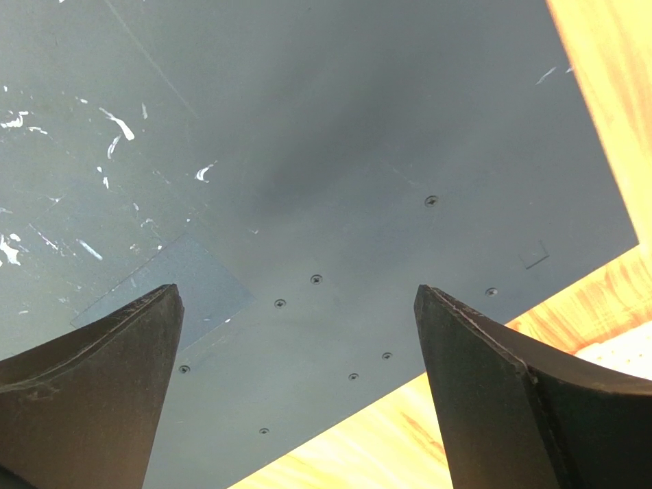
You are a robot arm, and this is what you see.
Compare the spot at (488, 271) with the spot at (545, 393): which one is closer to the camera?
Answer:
The spot at (545, 393)
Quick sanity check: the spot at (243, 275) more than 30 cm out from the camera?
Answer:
No
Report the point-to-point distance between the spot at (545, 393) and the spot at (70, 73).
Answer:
18.4 cm
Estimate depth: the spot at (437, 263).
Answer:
23.3 cm
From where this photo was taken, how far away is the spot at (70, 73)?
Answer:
16.2 cm
